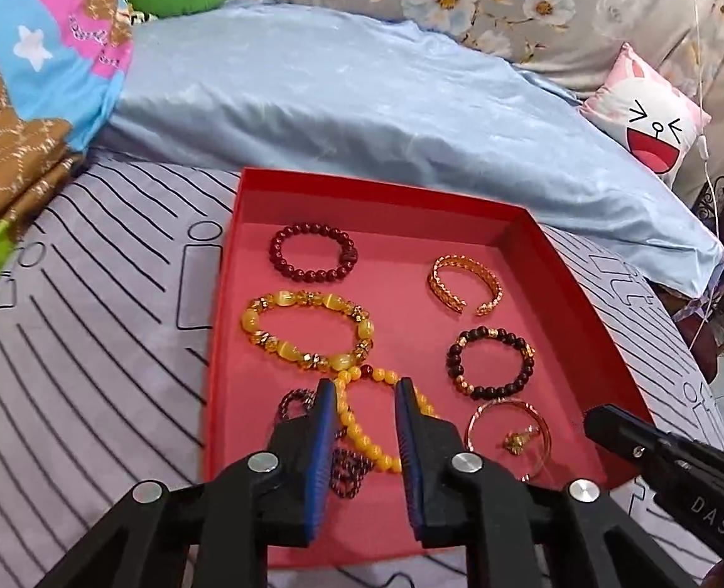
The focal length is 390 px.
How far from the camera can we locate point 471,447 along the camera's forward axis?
198mm

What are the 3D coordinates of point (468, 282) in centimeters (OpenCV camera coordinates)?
(8.4, -0.9, 29.8)

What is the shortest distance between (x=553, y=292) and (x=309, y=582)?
257 mm

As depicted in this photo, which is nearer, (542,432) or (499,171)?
(542,432)

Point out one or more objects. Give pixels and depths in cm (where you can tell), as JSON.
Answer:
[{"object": "yellow bead bracelet", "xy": [365, 427]}, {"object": "red tray", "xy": [566, 283], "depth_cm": 26.3}]

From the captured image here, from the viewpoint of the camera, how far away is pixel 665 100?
0.784 m

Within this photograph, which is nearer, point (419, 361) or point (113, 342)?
point (113, 342)

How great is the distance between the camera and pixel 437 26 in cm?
95.3

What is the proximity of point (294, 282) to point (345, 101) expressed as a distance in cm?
28.1

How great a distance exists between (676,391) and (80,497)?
458 millimetres

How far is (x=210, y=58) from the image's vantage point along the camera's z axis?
1.457 feet

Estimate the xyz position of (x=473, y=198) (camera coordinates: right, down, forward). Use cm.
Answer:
(9.1, -7.8, 30.0)

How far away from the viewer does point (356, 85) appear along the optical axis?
47.7 centimetres

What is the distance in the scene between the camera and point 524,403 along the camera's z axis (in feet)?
0.739

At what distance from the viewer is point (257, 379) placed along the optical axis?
0.200 meters

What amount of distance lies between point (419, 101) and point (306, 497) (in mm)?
537

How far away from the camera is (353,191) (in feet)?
0.916

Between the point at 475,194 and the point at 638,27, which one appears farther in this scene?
the point at 638,27
